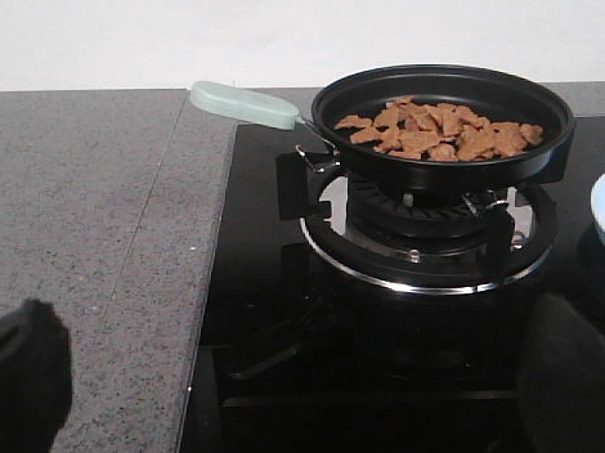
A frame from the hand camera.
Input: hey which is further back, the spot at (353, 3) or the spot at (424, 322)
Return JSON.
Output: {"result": "spot at (353, 3)"}
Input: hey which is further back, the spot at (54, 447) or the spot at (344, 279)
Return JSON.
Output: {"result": "spot at (344, 279)"}
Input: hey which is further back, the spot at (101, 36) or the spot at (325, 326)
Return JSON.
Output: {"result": "spot at (101, 36)"}
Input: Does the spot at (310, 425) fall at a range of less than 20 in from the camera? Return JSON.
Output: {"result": true}
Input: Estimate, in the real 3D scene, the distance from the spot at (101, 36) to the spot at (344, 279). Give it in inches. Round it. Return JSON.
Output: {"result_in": 16}
